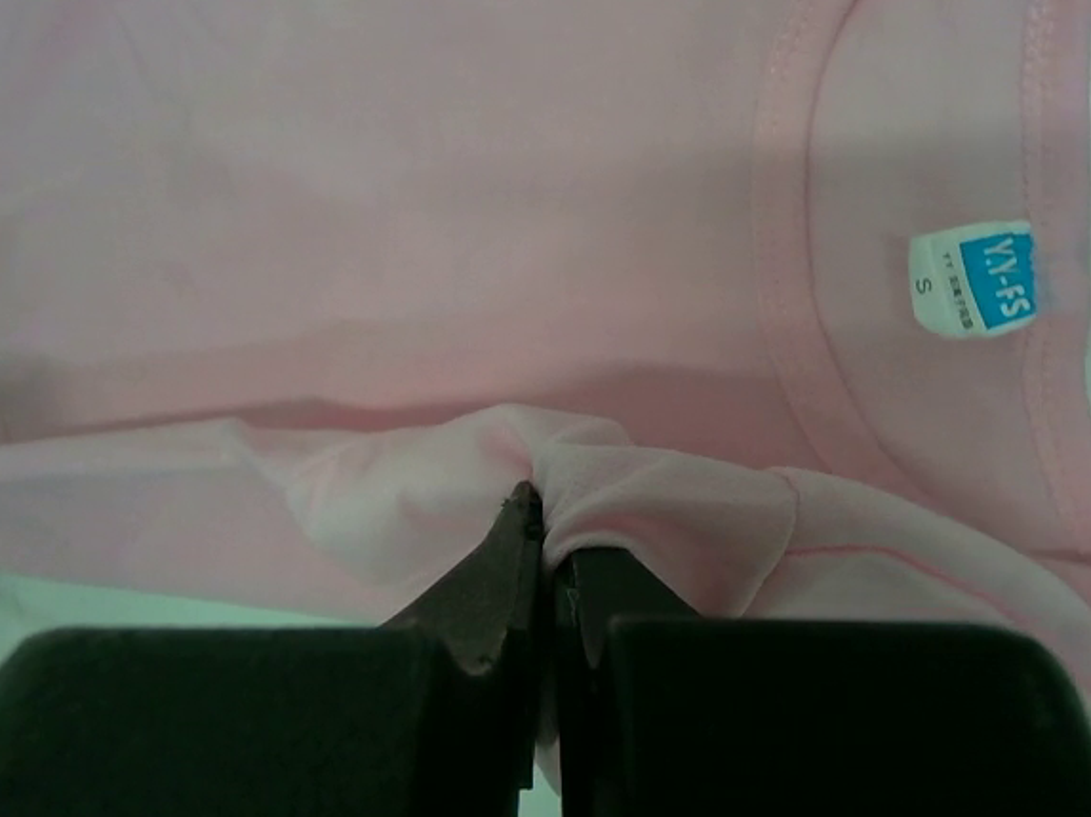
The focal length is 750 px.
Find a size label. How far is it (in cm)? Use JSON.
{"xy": [971, 273], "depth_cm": 17.4}
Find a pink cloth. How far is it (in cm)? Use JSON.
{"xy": [334, 187], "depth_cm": 28.0}
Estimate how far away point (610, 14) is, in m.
0.212
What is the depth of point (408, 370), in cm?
27.4
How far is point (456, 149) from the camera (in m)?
0.248
